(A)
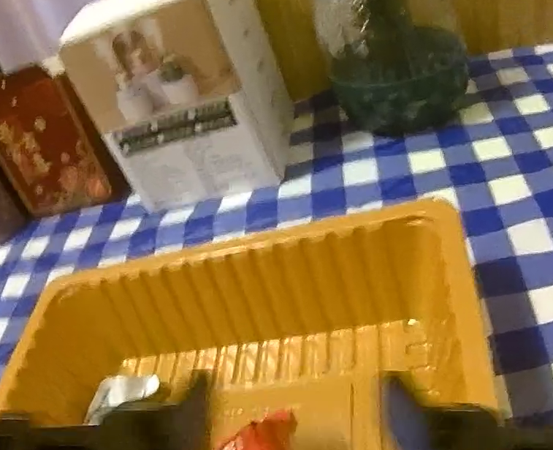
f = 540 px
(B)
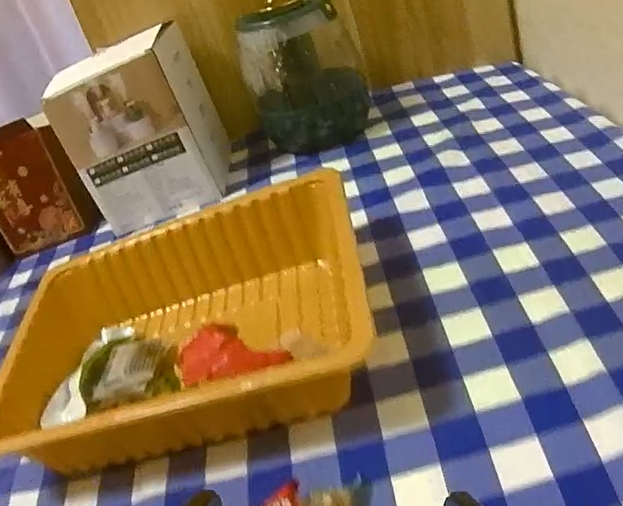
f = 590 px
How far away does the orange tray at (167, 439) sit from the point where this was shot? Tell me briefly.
Its depth is about 0.347 m.
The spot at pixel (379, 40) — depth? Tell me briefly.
The spot at pixel (379, 40) sits about 0.707 m away.
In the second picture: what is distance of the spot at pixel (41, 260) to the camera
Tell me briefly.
The camera is 0.667 m from the spot at pixel (41, 260).
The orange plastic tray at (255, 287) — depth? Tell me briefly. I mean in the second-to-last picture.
The depth is 0.319 m.
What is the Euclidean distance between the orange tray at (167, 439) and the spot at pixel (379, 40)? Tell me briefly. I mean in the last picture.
Looks like 0.549 m.
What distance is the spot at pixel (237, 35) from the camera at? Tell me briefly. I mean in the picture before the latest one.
The spot at pixel (237, 35) sits about 0.423 m away.
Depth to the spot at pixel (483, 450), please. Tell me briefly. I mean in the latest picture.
The camera is 0.296 m from the spot at pixel (483, 450).
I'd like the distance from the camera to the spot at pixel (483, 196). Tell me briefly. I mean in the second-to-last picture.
Depth: 0.376 m.
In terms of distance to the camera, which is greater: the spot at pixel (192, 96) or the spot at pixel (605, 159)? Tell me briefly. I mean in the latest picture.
Probably the spot at pixel (192, 96).
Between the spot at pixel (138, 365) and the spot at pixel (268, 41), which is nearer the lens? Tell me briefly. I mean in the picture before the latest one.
The spot at pixel (138, 365), I think.
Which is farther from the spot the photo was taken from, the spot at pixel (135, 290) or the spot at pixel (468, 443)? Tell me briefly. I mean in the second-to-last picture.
The spot at pixel (135, 290) sits farther back.
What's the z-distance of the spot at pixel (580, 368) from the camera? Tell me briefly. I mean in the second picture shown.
It's roughly 0.320 m from the lens.
